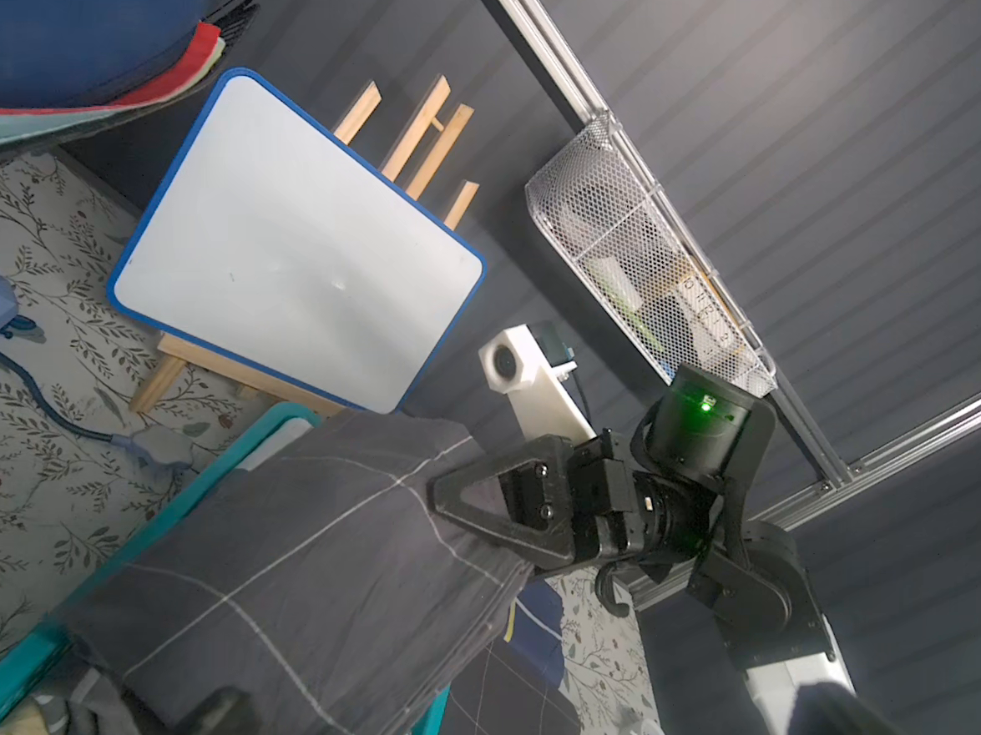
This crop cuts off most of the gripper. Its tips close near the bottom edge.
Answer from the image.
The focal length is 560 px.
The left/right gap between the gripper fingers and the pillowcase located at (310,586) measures eighty-nine millimetres to the left.
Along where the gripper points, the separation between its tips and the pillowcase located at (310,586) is one hundred sixteen millimetres.
